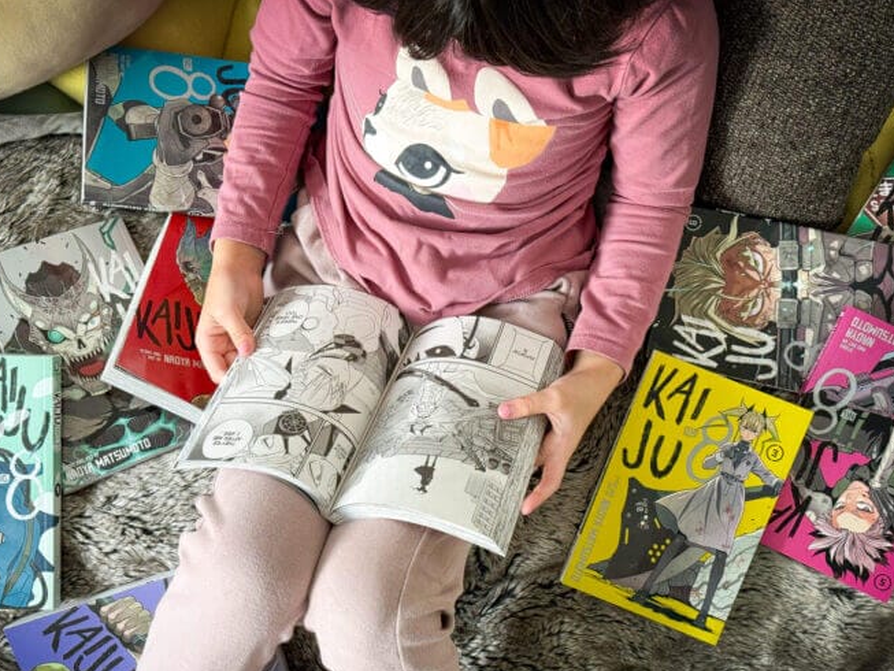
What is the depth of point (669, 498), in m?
0.917
